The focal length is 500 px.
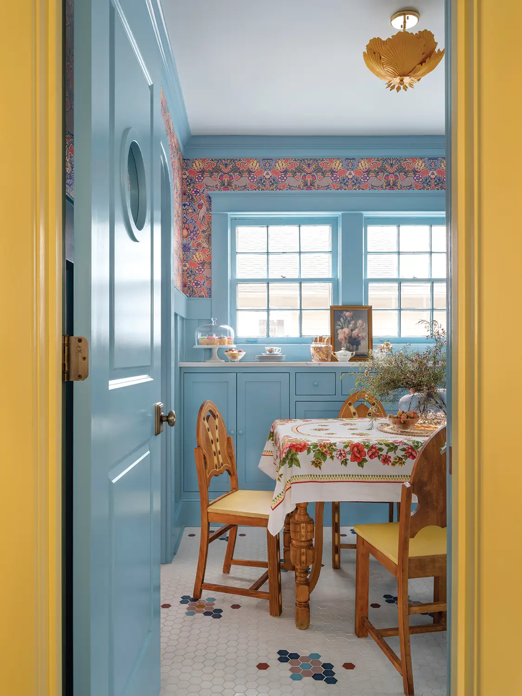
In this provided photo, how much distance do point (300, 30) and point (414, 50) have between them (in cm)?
70

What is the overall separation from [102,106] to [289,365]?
274 centimetres

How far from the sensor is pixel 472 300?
880mm

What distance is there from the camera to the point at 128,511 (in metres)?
1.34

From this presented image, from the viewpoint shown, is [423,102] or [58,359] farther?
[423,102]

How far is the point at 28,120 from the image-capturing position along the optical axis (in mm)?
876

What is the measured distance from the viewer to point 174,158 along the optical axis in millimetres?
3576

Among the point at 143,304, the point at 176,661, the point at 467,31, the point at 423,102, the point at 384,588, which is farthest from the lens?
the point at 423,102

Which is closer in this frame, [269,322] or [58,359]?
[58,359]

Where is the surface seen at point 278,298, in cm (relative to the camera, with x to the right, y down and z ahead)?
(16, -44, 443)

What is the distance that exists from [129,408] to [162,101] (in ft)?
7.79

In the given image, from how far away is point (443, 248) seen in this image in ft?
14.6

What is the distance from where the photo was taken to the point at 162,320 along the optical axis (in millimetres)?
3113

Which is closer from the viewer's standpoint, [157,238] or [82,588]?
[82,588]

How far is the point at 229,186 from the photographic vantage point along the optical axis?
4.23 meters

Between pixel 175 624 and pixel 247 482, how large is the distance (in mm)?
1491

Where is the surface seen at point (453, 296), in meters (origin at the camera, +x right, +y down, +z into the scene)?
(0.36, -0.10, 0.94)

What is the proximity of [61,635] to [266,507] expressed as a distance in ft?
5.30

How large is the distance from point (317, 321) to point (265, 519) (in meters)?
2.35

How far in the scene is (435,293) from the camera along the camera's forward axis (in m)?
4.47

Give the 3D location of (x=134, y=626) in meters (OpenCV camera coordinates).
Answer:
(-0.36, 0.79, 1.40)

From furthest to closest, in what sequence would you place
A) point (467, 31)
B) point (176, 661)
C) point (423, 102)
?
point (423, 102) → point (176, 661) → point (467, 31)

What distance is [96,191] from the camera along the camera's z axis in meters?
1.06
